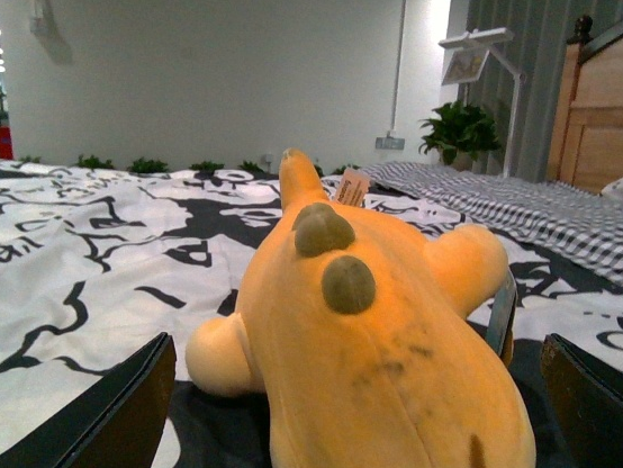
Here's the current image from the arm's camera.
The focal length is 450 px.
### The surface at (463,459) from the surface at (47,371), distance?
25.9 cm

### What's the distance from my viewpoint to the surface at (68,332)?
33.2 cm

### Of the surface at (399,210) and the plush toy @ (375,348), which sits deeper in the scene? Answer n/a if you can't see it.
The surface at (399,210)

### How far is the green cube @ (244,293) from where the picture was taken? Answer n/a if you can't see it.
n/a

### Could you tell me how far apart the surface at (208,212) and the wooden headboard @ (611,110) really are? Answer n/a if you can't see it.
148.9 cm

